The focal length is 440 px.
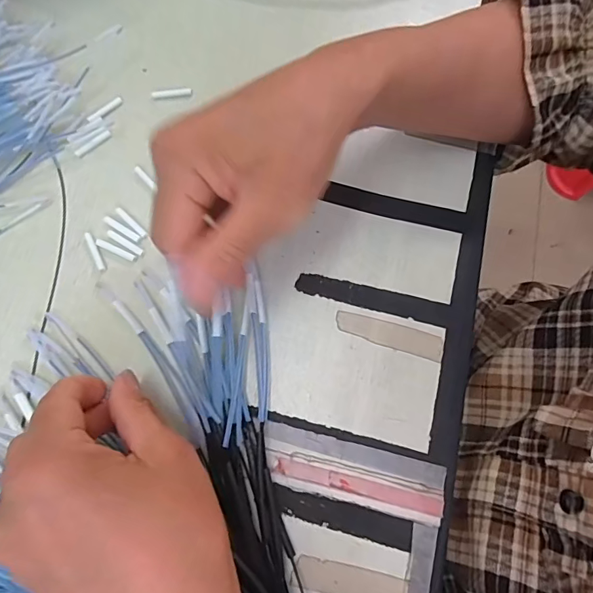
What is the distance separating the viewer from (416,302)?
25.9 cm

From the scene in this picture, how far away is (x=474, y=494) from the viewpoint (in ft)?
0.787

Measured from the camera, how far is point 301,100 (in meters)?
0.181

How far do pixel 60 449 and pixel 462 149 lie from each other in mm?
275

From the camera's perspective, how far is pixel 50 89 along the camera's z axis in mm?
280

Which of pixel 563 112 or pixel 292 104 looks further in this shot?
pixel 563 112

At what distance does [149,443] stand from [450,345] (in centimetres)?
16.8

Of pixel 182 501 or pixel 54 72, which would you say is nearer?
pixel 182 501

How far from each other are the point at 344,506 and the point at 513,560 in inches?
3.23

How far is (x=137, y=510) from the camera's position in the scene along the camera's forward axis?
0.152 metres

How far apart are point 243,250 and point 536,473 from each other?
7.19 inches

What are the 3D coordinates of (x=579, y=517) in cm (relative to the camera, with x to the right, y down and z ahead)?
(12.2, 9.6, 19.1)

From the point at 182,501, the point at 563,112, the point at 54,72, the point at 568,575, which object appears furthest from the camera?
the point at 54,72

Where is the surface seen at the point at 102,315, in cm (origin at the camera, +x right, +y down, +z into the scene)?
(-11.1, 1.1, 25.2)

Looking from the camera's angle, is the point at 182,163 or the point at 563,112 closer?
the point at 182,163

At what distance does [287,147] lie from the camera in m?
0.179

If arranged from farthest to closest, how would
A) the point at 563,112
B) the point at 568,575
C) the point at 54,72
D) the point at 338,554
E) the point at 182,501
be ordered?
the point at 54,72 > the point at 563,112 > the point at 338,554 > the point at 568,575 > the point at 182,501

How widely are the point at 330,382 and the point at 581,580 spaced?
0.138 metres

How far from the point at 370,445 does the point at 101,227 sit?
20.2 centimetres

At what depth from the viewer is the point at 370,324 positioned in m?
0.255

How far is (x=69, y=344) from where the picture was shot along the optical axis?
24.6 centimetres

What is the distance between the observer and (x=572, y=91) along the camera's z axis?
9.38 inches

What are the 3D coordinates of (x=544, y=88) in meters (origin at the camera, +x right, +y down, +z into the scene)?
(0.130, -0.109, 0.231)
